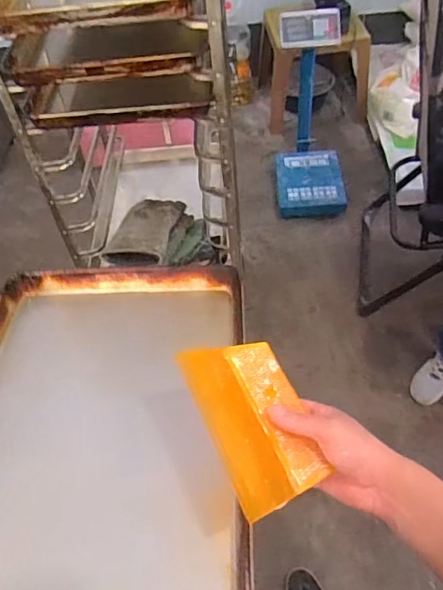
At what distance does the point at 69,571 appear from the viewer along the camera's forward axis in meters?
0.56

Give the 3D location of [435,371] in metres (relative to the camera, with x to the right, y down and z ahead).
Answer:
(0.750, 0.269, 1.731)

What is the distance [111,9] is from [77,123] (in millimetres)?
245

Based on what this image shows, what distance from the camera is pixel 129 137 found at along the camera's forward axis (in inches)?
68.40

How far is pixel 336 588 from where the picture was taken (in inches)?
55.34

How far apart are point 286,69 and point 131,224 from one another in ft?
5.23

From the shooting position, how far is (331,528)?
1450 millimetres

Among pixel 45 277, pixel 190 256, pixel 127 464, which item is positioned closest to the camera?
pixel 127 464

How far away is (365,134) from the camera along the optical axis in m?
2.70

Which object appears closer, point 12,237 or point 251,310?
point 251,310

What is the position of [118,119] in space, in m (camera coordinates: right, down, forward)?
(-0.215, -0.366, 1.054)

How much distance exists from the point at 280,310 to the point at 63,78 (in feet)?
4.18

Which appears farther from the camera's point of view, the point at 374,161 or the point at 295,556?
the point at 374,161

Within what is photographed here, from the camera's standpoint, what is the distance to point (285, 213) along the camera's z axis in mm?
2401

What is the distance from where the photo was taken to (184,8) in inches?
34.90

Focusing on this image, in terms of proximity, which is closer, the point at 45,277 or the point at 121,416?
the point at 121,416

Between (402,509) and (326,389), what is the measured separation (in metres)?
1.40

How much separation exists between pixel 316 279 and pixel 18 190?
1.67m

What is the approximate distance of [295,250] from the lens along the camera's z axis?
218.8cm

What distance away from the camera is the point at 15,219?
8.473 feet

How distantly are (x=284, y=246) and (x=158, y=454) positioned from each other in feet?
5.61

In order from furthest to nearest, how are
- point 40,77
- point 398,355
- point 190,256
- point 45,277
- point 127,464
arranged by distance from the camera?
1. point 398,355
2. point 190,256
3. point 40,77
4. point 45,277
5. point 127,464

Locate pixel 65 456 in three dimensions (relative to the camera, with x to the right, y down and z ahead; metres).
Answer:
(-0.211, 0.219, 0.662)
